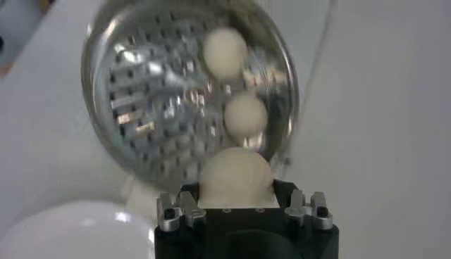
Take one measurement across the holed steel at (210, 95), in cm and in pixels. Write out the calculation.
True size ≈ 29.3 cm
Edge pixels: (84, 95), (298, 95)
Size in the image = 298 − 84 = 214 px
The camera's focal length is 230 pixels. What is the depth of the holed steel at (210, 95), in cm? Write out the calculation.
Depth = focal length × true size / size in the image = 230 × 29.3 / 214 = 31.5 cm
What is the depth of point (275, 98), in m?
0.388
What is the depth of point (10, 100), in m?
0.378
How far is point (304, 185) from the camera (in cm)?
54.3
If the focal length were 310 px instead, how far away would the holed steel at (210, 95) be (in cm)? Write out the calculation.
Depth = focal length × true size / size in the image = 310 × 29.3 / 214 = 42.4 cm
